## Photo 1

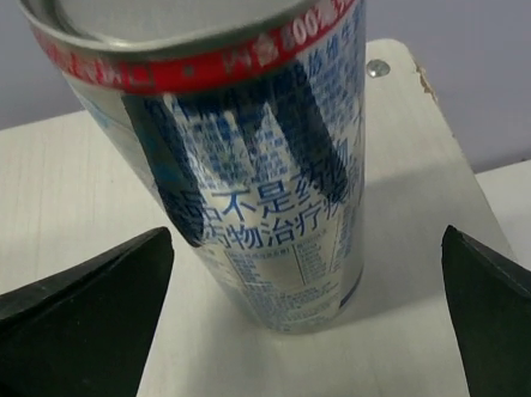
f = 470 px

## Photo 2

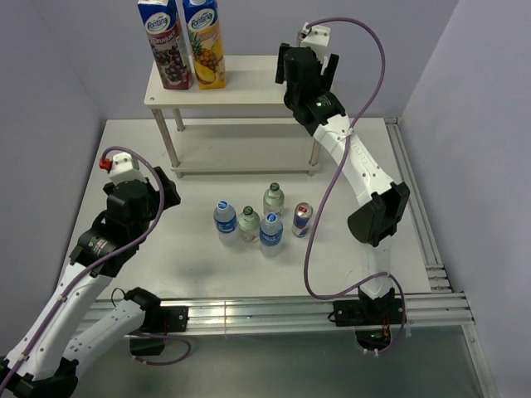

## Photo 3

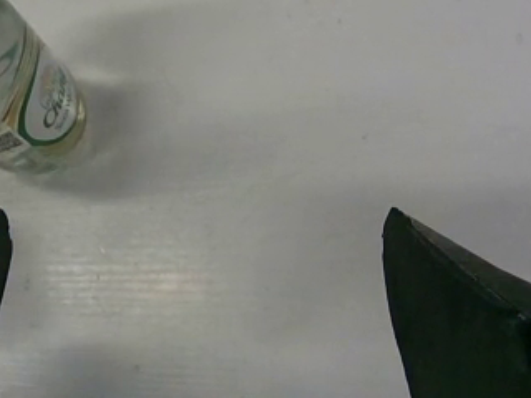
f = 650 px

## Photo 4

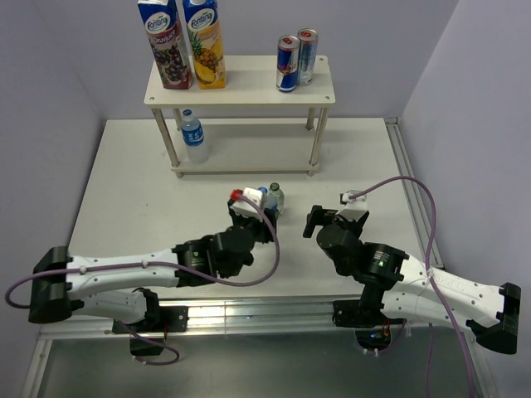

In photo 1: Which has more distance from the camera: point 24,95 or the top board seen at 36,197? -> Point 24,95.
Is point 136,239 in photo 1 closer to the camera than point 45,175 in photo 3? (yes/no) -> Yes.
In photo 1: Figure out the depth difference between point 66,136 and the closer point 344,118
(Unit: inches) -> 5.8 inches.
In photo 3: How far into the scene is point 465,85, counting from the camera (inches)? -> 13.4 inches.
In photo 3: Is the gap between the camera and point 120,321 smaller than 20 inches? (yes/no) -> Yes.
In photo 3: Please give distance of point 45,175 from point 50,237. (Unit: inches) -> 1.4 inches.
